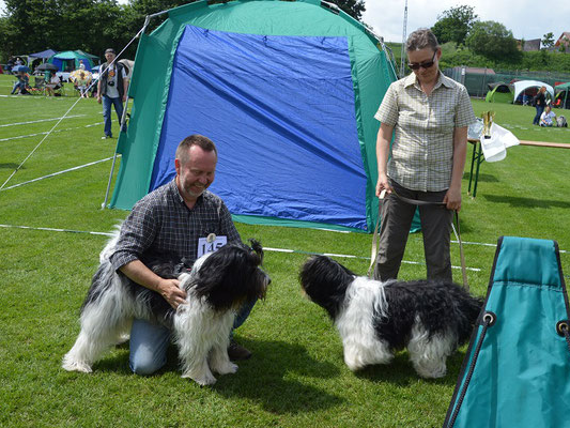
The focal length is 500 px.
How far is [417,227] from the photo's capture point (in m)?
5.52

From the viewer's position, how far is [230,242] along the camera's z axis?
2.79 metres

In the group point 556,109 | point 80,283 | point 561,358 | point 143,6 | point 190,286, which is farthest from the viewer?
point 143,6

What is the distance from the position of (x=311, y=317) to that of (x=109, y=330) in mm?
1411

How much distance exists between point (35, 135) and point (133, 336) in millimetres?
9899

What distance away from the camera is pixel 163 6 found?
47902mm

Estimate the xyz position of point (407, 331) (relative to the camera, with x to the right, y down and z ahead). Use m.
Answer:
(0.68, 0.65, 2.75)

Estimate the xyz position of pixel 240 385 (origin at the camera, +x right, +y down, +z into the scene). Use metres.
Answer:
(-0.24, 0.93, 2.74)

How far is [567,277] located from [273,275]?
265 cm

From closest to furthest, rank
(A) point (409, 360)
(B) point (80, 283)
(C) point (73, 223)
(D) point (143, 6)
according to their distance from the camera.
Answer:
(A) point (409, 360)
(B) point (80, 283)
(C) point (73, 223)
(D) point (143, 6)

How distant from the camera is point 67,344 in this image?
3102 mm

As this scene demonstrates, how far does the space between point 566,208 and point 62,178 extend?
7.35 meters

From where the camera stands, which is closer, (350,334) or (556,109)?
(350,334)

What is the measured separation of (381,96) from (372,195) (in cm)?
103

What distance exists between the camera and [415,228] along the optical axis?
18.1 feet

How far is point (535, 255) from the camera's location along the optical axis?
1.96 meters

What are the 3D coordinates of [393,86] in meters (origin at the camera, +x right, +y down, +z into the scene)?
(0.68, -0.80, 3.12)

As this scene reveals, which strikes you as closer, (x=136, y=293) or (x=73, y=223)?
(x=136, y=293)

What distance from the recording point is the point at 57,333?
322 cm

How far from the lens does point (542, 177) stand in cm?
940

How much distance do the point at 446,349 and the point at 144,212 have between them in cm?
180

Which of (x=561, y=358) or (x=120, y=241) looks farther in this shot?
(x=120, y=241)

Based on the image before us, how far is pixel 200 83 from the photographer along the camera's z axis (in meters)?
5.58
